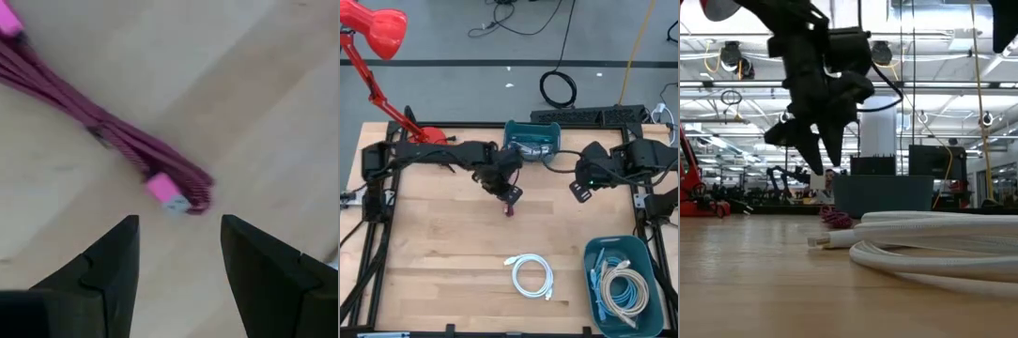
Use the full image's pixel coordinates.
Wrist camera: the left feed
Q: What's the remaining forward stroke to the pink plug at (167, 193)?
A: 6.2 centimeters in the pointing direction.
